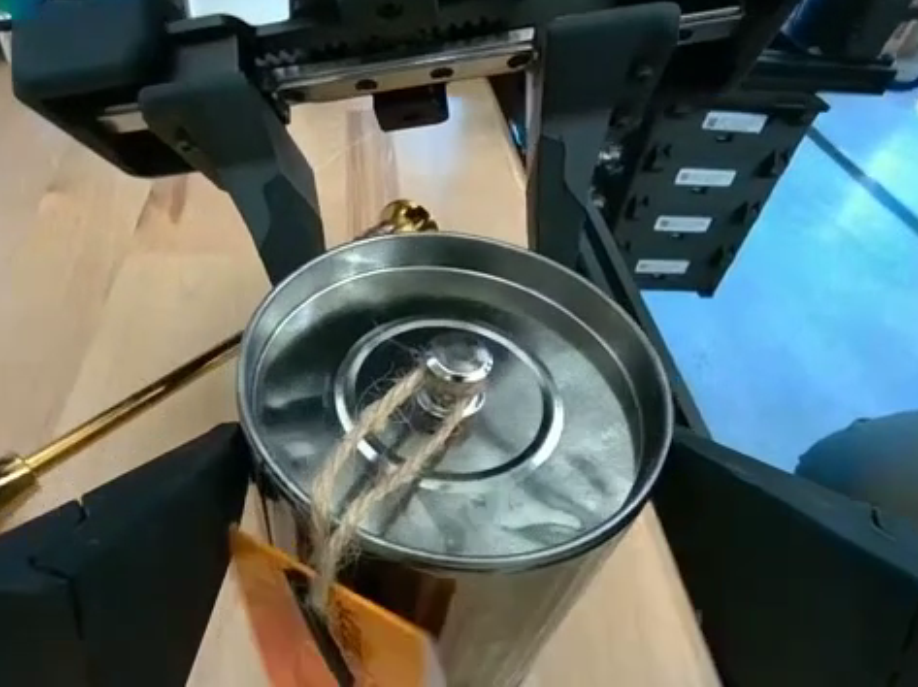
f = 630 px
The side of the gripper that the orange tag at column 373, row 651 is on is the left.
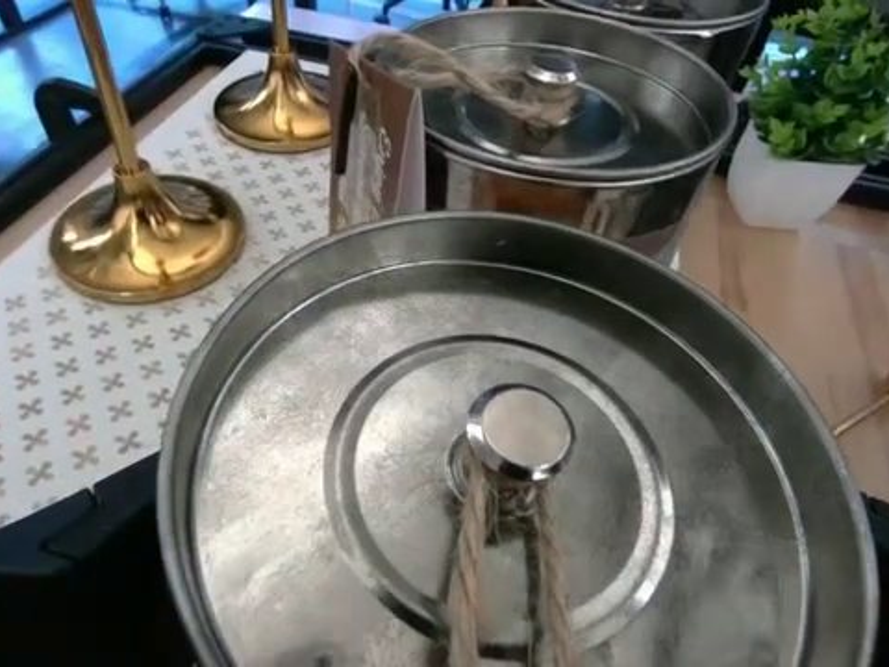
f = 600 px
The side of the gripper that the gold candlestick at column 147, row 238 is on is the left.
